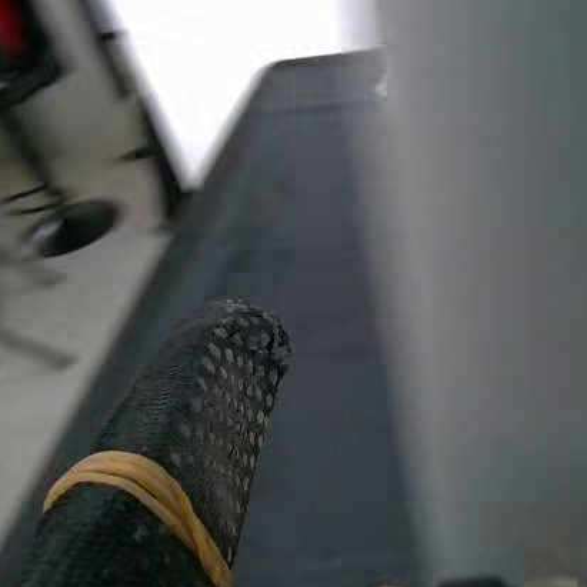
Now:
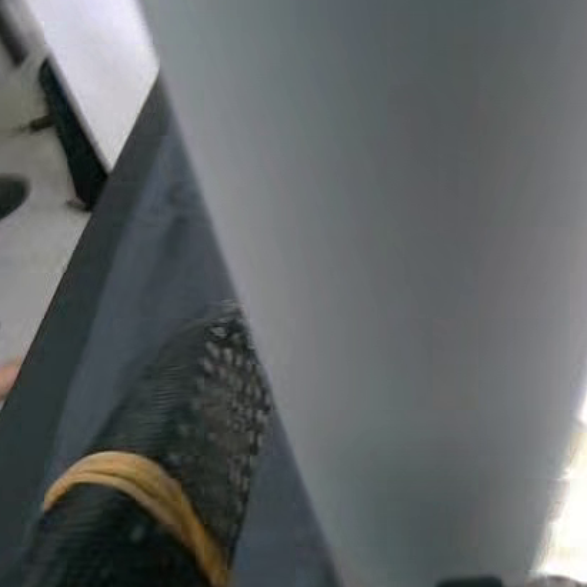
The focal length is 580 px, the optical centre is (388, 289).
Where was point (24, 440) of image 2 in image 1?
hidden
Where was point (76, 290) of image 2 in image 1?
[147, 317]
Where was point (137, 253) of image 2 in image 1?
[205, 285]
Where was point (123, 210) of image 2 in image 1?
[196, 243]
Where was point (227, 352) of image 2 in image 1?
on the gripper
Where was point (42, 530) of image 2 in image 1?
on the gripper
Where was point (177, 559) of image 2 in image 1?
on the gripper
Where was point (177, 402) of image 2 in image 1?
on the gripper
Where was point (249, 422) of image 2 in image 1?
on the gripper
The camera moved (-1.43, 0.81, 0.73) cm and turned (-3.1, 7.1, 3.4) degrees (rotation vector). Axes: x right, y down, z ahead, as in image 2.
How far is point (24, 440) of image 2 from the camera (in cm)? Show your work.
In image 1: hidden, so can't triangulate
Estimated depth ≈ 27.8 cm
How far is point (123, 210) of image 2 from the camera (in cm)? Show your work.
In image 1: (196, 243)
Lens distortion: small
Corrected for the turn = (196, 243) rotated by (3.1, -7.1, -3.4) degrees = (108, 222)
Parallax in x = 108 - 123 = -15 px
Pixels from centre = 108 - 388 = -280 px
Depth = (focal length × move right - pixels from centre × move ahead) / parallax = (580 × (-1.43) - (-280) × 0.73) / (-15) = (-829.4 - (-204.4)) / (-15) = -625 / (-15) = 41.7 cm
